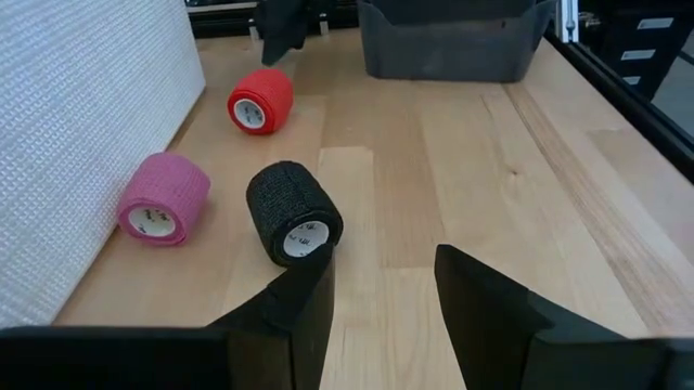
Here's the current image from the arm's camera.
Input: In this image, would the black roll at <297, 220> be right or left of the pink roll at <165, 195>?
Output: right
Input: The gripper's maximum opening is 3 cm. Is the pink roll at <165, 195> narrow enough to go between the fingers? Answer yes or no.
Output: no
